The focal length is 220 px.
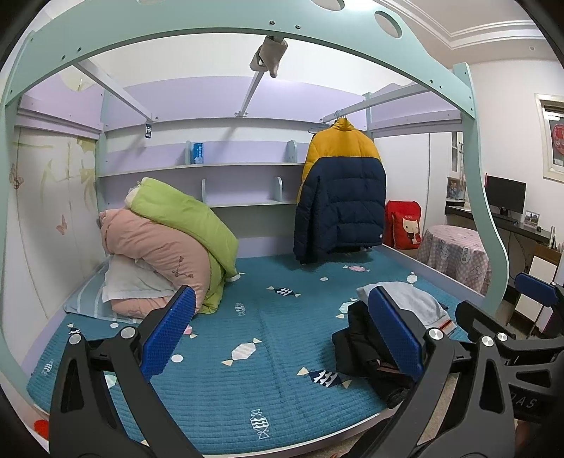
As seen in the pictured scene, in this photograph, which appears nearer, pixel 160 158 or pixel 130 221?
pixel 130 221

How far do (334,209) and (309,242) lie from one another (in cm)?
23.3

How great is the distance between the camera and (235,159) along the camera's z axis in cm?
126.4

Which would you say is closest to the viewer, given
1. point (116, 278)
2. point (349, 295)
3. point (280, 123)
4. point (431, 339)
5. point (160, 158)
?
point (431, 339)

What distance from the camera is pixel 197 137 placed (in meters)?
1.185

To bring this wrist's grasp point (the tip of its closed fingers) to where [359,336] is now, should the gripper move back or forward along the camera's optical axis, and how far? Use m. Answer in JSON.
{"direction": "forward", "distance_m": 0.391}

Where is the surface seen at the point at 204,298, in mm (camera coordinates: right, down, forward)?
(-334, 311, 859)

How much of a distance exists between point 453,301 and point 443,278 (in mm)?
154

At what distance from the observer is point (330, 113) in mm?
1335

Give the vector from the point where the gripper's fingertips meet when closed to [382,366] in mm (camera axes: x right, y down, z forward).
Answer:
(266, 335, 306)

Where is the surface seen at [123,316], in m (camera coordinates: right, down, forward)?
(-0.681, 0.385, 0.684)

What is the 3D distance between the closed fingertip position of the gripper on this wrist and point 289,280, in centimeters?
103.9

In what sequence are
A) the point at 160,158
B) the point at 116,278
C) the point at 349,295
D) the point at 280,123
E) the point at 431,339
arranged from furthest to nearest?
the point at 280,123
the point at 160,158
the point at 349,295
the point at 116,278
the point at 431,339

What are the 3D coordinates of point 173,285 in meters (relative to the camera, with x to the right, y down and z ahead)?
(-0.438, 0.239, 0.779)

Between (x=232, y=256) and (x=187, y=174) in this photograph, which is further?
(x=187, y=174)

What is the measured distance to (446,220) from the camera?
66.54 inches

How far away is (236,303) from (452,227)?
4.916 feet

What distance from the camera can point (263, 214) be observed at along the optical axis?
140.6cm

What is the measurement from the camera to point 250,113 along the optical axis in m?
1.209

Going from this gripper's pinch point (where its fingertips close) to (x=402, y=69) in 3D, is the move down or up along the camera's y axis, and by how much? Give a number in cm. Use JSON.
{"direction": "up", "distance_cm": 51.1}

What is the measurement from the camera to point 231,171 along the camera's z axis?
1.252m

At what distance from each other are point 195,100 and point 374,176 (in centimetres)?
116.4

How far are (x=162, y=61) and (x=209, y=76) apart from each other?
0.383 m

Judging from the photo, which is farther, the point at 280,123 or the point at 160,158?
the point at 280,123

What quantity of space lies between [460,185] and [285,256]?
2.010 meters

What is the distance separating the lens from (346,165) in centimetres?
113.5

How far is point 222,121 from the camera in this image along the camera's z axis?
1.210 meters
